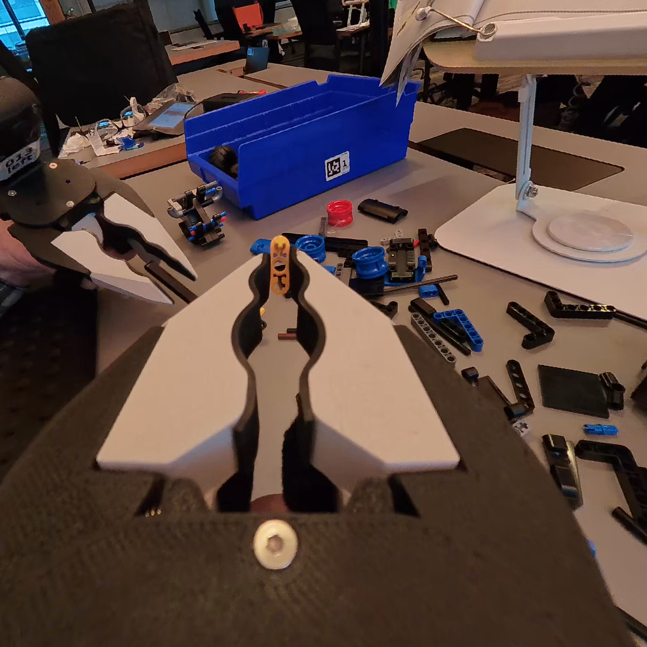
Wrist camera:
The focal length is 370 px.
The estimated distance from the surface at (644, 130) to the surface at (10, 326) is 93.2 inches.
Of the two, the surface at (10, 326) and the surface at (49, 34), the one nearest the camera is the surface at (10, 326).
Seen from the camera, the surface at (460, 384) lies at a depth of 3.3 inches.
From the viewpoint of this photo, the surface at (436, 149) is 22.6 inches away.
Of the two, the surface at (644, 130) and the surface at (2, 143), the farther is the surface at (644, 130).
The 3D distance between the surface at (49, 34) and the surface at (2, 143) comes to 40.4 inches.
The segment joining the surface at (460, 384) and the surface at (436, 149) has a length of 23.0 inches.
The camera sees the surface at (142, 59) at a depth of 35.0 inches.
